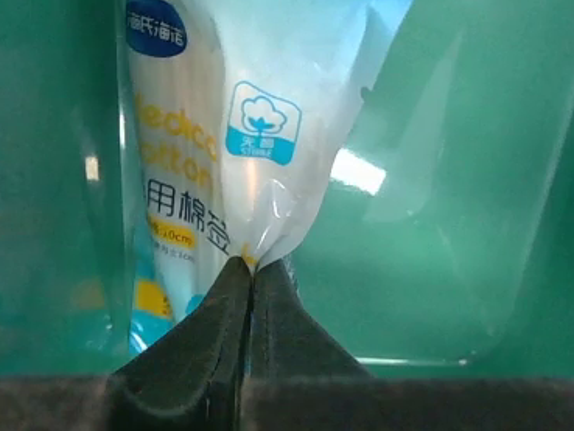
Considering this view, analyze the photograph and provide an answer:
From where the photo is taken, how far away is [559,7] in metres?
0.18

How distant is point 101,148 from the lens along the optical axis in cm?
17.2

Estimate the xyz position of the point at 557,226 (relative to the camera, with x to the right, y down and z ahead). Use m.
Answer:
(0.091, 0.004, 0.206)

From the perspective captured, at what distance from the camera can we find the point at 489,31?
0.18 m

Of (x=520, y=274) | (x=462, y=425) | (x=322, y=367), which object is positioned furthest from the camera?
(x=520, y=274)

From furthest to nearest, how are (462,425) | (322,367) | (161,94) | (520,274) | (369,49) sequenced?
(520,274) → (161,94) → (369,49) → (322,367) → (462,425)

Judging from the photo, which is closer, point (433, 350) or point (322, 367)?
point (322, 367)

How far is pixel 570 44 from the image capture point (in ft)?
0.60

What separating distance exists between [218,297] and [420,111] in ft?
0.35

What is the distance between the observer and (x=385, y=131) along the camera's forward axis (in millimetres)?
194

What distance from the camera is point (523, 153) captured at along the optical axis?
20.0 cm

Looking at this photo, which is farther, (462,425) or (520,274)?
(520,274)

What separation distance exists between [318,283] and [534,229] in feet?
0.26

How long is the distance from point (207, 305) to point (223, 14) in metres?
0.06

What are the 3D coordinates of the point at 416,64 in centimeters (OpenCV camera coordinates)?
(3.9, -4.6, 18.4)

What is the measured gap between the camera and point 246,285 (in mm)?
121

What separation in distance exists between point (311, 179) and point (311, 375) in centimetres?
6.1

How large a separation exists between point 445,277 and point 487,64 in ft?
0.26

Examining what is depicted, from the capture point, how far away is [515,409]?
0.03 metres

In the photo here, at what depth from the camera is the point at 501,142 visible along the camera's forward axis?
0.649ft

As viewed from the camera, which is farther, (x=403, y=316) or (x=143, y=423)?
(x=403, y=316)

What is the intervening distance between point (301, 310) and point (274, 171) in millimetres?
36

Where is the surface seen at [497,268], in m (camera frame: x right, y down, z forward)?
(0.076, 0.019, 0.222)
